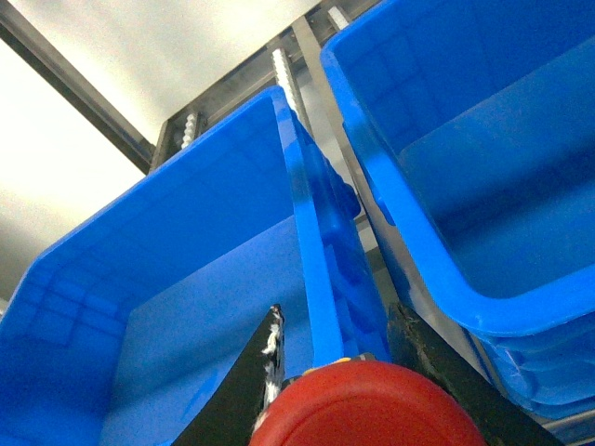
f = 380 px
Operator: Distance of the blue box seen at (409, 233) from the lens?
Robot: 17.4 centimetres
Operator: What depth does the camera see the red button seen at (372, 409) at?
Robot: 6.0 centimetres
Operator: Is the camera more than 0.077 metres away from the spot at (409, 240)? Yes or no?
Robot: Yes
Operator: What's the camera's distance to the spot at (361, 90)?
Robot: 37.9 centimetres
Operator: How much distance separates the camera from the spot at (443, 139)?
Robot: 41.8 centimetres
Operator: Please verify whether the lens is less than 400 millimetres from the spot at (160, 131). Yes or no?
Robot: No
